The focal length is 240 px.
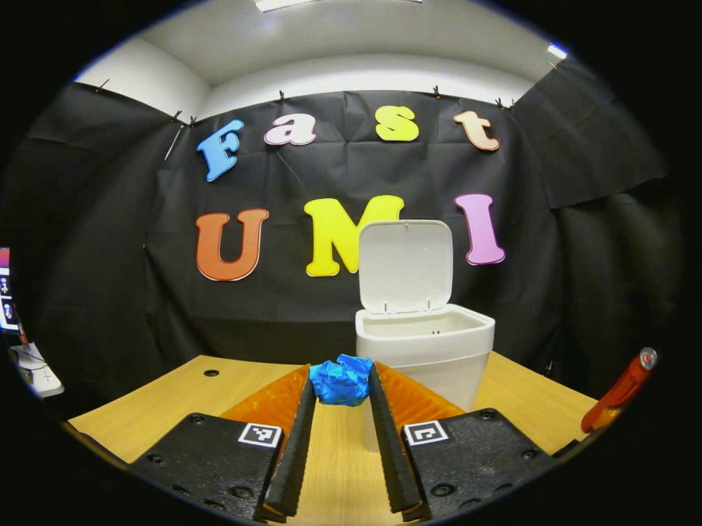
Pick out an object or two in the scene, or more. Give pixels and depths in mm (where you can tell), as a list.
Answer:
- bin [424,355]: 224 mm
- table [172,410]

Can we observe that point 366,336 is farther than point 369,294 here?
No

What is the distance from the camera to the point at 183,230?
65.5 cm

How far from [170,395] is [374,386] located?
0.578 m

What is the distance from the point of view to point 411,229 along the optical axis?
0.393 meters

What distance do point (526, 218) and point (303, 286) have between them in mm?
866

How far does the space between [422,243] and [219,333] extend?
670 millimetres

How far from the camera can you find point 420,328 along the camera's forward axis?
387mm

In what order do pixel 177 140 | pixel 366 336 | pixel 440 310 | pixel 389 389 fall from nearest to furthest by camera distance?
pixel 389 389
pixel 366 336
pixel 440 310
pixel 177 140

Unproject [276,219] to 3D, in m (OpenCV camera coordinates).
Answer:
(-0.238, -0.160, 0.713)

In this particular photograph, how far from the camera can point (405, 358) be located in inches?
8.87

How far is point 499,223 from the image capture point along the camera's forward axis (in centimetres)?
70.0

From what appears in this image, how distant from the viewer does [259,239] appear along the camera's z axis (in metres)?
0.695

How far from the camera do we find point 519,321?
668 millimetres

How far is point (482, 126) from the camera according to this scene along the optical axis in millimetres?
757

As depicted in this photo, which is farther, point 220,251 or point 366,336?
point 220,251

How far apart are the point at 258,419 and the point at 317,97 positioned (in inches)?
45.82

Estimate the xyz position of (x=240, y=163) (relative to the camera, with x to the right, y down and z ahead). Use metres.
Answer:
(-0.403, -0.420, 0.718)
